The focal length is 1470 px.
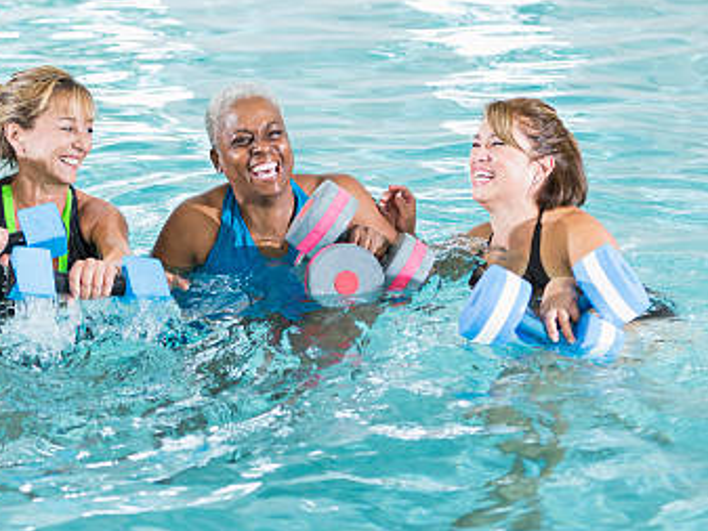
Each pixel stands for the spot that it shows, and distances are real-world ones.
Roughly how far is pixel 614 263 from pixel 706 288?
1191 millimetres

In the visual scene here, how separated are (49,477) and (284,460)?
0.63 meters

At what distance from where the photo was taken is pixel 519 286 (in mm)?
4144

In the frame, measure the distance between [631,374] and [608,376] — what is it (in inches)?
3.4

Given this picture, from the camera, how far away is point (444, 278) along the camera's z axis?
5.11 meters

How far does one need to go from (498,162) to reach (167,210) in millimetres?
2249

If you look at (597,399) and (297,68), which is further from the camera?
(297,68)

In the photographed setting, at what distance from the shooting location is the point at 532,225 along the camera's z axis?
4.63 meters

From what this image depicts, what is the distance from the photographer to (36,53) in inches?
346

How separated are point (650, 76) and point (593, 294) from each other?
414 centimetres

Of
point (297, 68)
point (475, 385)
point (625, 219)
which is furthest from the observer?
point (297, 68)

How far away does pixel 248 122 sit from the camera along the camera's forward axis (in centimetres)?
489

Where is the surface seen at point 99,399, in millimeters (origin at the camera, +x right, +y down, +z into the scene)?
(-744, 394, 4269)

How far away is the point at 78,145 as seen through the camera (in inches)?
190

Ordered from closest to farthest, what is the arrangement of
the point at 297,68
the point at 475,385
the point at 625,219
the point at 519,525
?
the point at 519,525 → the point at 475,385 → the point at 625,219 → the point at 297,68

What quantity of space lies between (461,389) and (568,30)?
16.9 feet

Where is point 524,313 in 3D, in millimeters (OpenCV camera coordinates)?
(487, 139, 4248)

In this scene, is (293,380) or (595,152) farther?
(595,152)

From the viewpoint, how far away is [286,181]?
16.6ft

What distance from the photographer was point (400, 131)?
291 inches

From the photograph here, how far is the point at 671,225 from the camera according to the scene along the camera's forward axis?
6.00 meters

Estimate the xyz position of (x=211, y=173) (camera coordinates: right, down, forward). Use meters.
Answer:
(-0.67, -0.44, 6.89)
